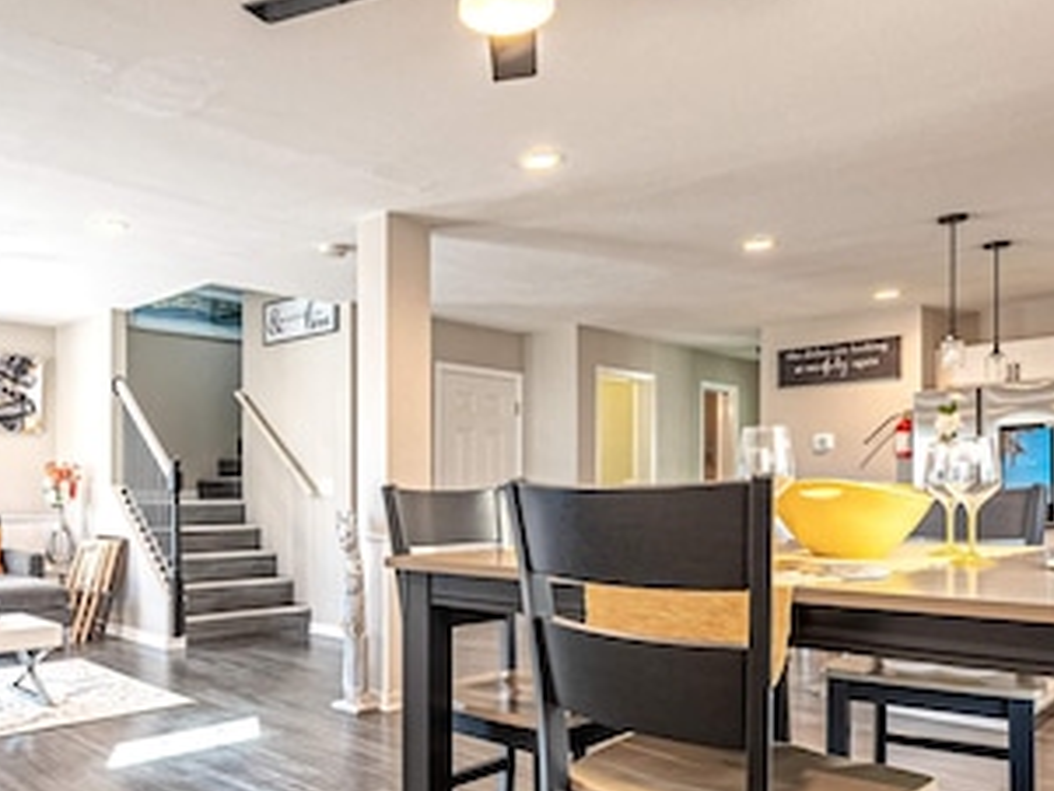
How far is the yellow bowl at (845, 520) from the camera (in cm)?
175.3
